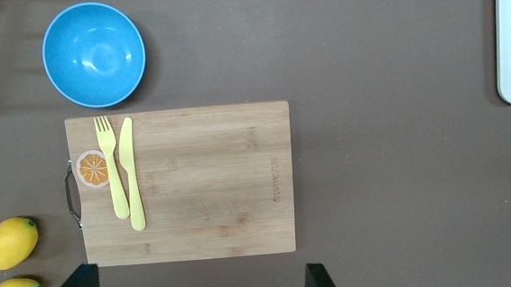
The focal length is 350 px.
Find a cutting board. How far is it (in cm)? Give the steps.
Position in the image: (181, 180)
Endpoints: (78, 193), (291, 176)
Apparent size = sqrt((291 - 78)^2 + (193 - 176)^2) = 214 px
Real size: about 32.4 cm
Distance = focal length * real size / apparent size = 350 * 32.4 / 214 = 53.0 cm
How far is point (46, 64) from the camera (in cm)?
45.8
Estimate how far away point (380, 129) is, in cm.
53.2
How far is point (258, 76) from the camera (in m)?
0.517
